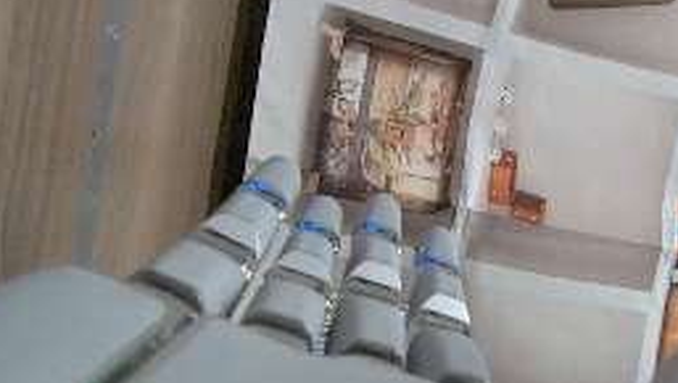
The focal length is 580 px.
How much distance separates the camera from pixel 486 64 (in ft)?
1.64

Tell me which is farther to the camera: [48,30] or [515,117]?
[515,117]

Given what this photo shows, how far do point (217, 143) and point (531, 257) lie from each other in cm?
27.8

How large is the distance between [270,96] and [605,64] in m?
0.29

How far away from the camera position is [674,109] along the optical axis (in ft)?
1.61

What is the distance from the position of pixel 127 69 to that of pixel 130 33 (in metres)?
0.02

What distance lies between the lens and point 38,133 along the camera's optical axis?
253mm

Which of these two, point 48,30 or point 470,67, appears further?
point 470,67

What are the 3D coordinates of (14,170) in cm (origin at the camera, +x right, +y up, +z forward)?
(-11.0, 0.6, 24.3)

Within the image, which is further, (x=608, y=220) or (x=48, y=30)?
(x=608, y=220)

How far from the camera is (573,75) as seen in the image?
496 mm

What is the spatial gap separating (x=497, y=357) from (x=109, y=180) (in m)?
0.34

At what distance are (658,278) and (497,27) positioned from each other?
0.26m

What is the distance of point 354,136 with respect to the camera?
0.50m

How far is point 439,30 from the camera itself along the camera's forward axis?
1.628 feet

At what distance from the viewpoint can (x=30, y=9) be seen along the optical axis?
234 millimetres

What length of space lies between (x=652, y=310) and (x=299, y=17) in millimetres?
393

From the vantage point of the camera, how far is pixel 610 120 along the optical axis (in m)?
0.50

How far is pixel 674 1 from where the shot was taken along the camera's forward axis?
1.568ft

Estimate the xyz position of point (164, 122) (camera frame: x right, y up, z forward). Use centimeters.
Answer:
(-9.7, 3.7, 38.5)

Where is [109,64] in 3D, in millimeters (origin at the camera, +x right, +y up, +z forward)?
(-98, 52, 301)
